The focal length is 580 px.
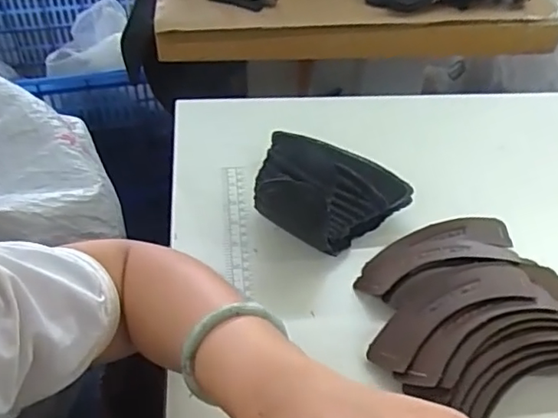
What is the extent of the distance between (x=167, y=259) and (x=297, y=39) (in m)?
0.439

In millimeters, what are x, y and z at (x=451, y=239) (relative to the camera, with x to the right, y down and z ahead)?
(149, 26, 498)

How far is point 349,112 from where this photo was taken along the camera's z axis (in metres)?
0.668

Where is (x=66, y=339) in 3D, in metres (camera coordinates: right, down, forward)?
(-0.120, 0.074, 0.327)

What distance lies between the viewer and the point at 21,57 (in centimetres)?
129.2

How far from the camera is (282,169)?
0.451 m

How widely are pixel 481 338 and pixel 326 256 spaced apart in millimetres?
144

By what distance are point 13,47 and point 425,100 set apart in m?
1.002

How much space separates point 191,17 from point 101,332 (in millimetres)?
477

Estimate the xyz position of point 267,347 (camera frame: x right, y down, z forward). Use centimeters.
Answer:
(-0.5, 6.7, 28.0)

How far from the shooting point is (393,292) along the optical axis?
456mm

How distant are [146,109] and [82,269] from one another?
2.363 ft

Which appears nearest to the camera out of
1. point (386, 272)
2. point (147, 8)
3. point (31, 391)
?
point (31, 391)

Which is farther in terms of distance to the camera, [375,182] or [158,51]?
[158,51]

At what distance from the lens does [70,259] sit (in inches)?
13.88

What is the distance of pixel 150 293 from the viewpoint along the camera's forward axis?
1.224 feet

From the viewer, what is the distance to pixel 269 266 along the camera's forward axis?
49.5 centimetres

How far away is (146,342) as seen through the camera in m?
0.381

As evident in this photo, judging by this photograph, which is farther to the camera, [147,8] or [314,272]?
[147,8]

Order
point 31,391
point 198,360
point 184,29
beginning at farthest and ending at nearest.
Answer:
point 184,29, point 31,391, point 198,360

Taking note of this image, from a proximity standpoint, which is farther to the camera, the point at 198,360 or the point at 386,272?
the point at 386,272

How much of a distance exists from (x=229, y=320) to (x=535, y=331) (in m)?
0.238

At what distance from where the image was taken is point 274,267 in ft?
1.622
